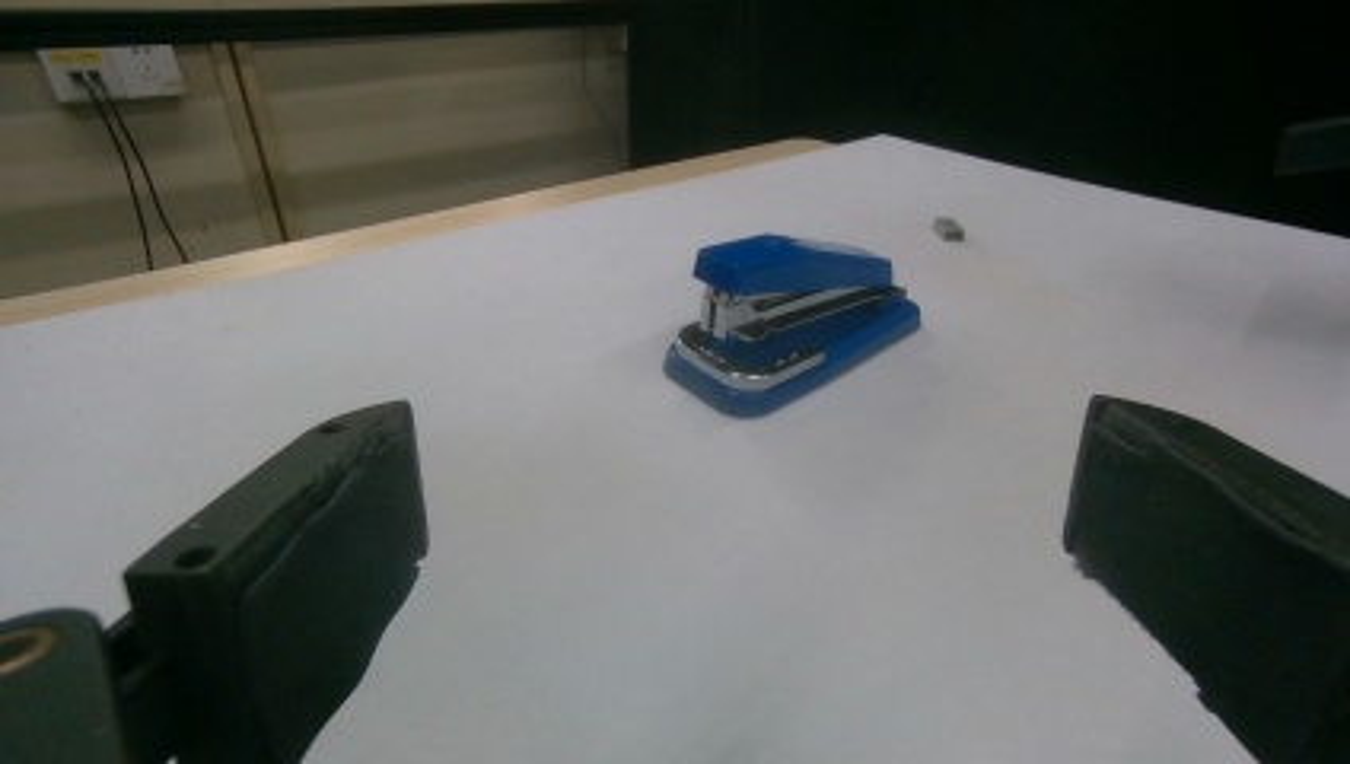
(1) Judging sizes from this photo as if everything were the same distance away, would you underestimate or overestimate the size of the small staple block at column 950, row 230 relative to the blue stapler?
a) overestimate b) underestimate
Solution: b) underestimate
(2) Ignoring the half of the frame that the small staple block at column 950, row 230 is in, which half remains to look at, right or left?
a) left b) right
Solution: a) left
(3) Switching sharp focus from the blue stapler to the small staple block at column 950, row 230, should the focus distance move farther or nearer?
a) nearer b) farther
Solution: b) farther
